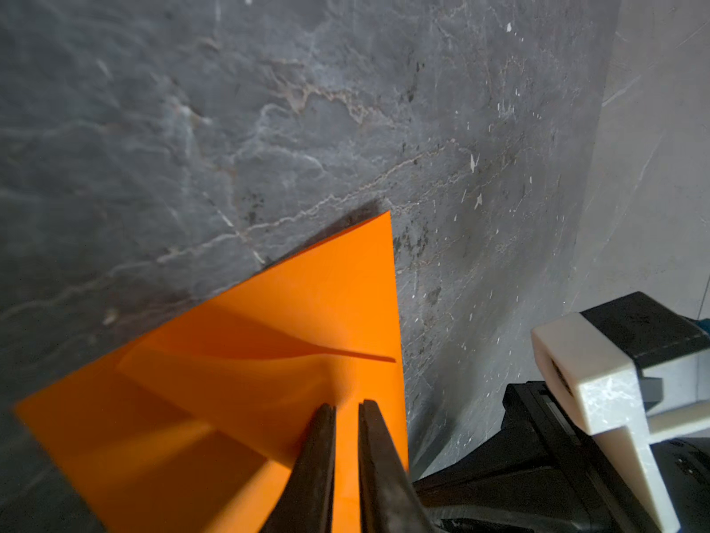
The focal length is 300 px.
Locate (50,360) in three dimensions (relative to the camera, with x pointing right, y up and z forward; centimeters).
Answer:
(-5.2, -1.5, 5.0)

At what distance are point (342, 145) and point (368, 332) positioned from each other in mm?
63

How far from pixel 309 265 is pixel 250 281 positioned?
1.9cm

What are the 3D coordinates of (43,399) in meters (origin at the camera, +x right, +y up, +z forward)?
(-0.053, -0.021, 0.050)

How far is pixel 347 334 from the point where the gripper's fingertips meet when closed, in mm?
26

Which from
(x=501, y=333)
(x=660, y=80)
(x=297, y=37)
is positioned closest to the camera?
(x=297, y=37)

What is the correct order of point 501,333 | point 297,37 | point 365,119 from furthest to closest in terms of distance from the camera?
point 501,333 > point 365,119 > point 297,37

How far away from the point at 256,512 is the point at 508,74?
227mm

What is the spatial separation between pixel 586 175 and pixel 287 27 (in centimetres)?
59.4

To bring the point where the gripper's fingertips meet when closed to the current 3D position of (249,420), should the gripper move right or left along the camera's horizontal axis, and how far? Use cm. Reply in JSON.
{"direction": "left", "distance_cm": 2.5}

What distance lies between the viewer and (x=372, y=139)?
98 mm

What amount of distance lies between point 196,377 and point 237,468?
0.029 metres

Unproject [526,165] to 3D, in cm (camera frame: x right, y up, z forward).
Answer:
(13.5, 7.5, 23.5)

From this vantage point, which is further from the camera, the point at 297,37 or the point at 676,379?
the point at 676,379

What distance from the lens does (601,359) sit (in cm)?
11.0

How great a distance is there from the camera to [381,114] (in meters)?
0.099

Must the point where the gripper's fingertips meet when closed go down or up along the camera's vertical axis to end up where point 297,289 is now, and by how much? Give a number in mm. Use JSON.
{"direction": "up", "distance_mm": 41}

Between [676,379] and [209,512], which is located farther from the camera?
[676,379]

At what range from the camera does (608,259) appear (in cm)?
58.1

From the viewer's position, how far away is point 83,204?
48 millimetres

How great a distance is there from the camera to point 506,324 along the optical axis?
0.278m

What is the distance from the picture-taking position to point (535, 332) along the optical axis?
13.0 cm

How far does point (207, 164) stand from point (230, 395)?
52 mm

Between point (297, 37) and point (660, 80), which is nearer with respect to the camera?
point (297, 37)

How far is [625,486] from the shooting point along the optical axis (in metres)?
0.141

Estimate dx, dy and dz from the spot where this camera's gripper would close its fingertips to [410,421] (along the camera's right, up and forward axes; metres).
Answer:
(0.032, -0.029, 0.065)

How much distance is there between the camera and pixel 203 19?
2.18 inches
